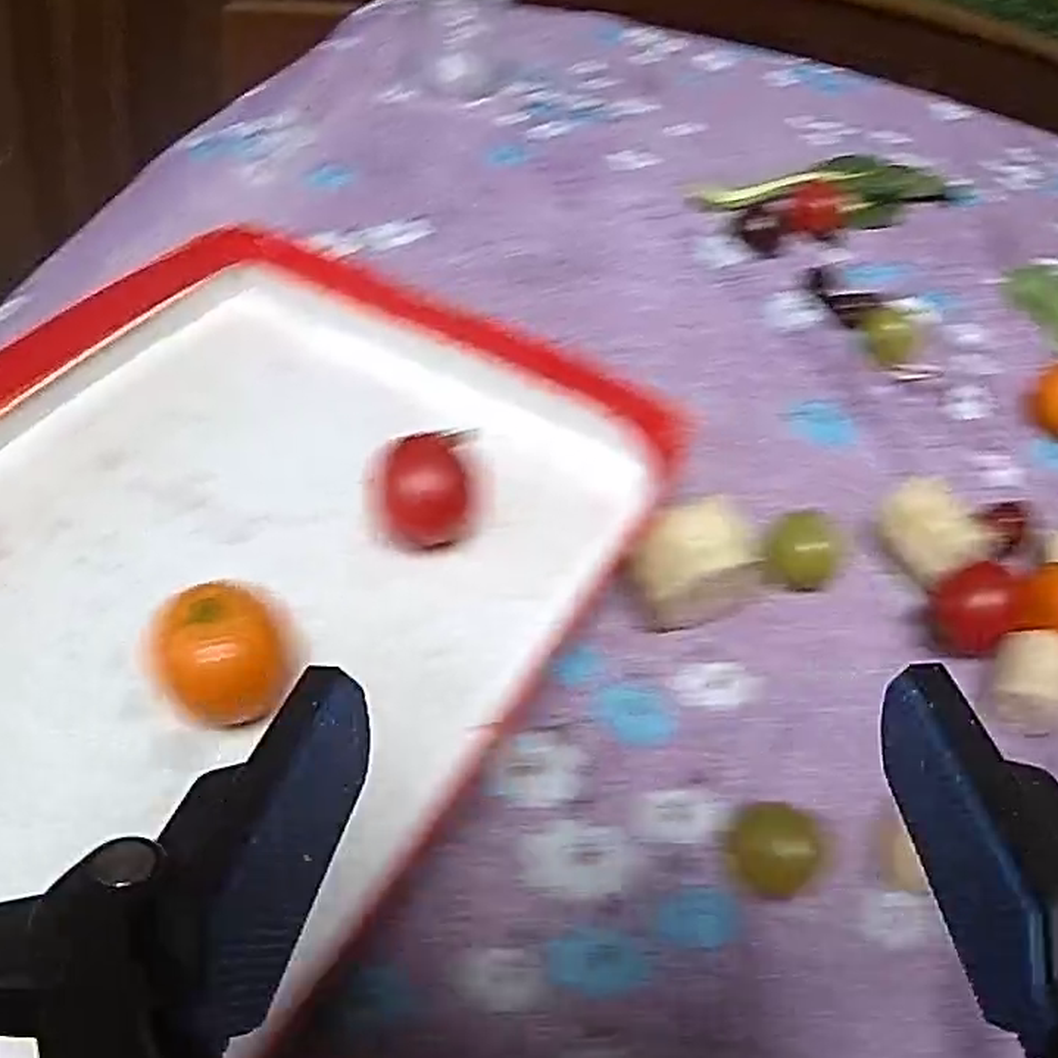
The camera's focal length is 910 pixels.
Input: Suppose I mirror this picture across its horizontal axis. Would the small orange at pixel (222,657) then appear on the right or left?
Output: Left.
Input: Suppose the small orange at pixel (222,657) and the red tomato at pixel (418,477) swapped positions. From the camera's view, which side of the red tomato at pixel (418,477) would the small orange at pixel (222,657) sit on, left or right?
Output: Right.
